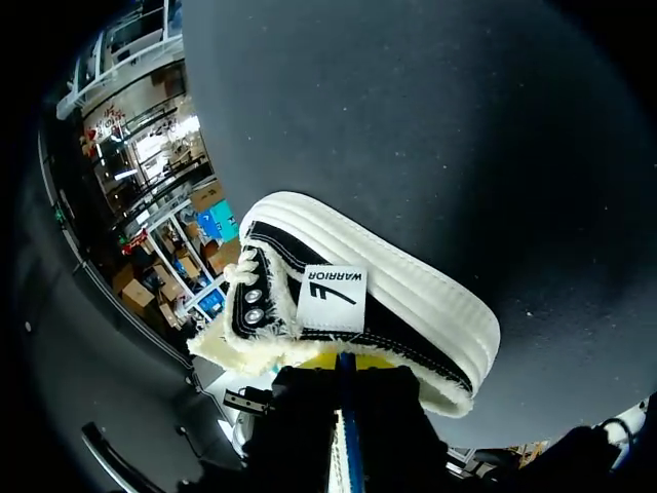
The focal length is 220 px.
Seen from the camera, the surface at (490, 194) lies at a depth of 6.7 centimeters.
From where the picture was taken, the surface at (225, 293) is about 271.2 centimeters away.
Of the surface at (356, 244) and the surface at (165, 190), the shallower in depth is the surface at (356, 244).
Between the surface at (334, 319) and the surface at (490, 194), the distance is 8.9 centimeters.
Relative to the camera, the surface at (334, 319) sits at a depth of 10.2 centimeters.
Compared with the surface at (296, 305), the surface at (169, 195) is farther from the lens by 175.2 centimeters.
